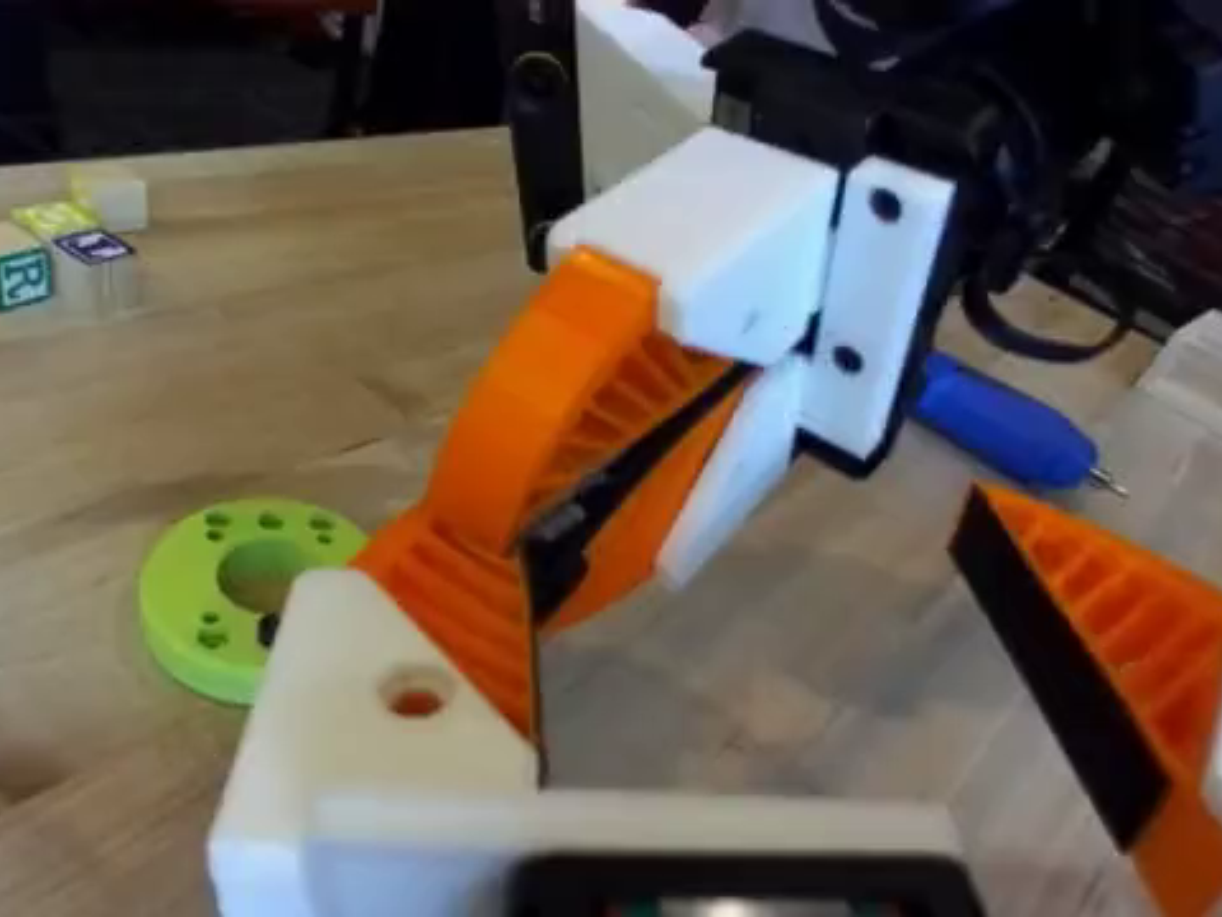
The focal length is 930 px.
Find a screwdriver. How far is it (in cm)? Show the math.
Position in the image: (994, 421)
Edges: (1002, 472), (1038, 402)
Size in the image = √((1038 - 1002)² + (472 - 402)²) = 79 px
Real size ≈ 4.8 cm
Depth = focal length × real size / size in the image = 930 × 4.8 / 79 = 56.5 cm
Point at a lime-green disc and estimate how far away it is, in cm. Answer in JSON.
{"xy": [225, 561], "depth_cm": 35.1}
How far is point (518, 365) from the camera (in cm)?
15.8
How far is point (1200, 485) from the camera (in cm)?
64.8
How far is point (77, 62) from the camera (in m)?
2.95
